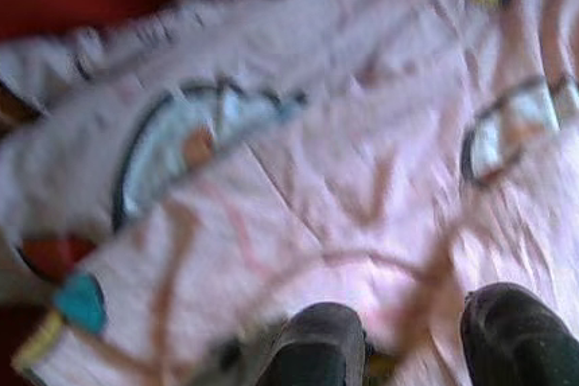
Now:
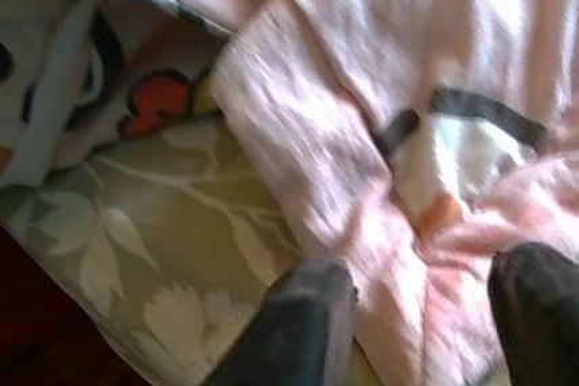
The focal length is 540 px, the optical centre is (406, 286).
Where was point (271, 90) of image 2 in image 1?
out of view
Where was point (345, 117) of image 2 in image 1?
out of view
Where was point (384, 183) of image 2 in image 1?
out of view
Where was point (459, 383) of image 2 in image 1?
out of view
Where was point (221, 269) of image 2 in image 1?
out of view
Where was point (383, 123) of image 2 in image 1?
out of view
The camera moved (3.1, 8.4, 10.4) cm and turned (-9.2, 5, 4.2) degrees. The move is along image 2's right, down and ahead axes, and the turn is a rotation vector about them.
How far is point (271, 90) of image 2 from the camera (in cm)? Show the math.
In image 1: out of view, so can't triangulate
Depth ≈ 17.8 cm
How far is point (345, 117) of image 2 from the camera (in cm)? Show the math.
In image 1: out of view, so can't triangulate
Depth ≈ 18.9 cm
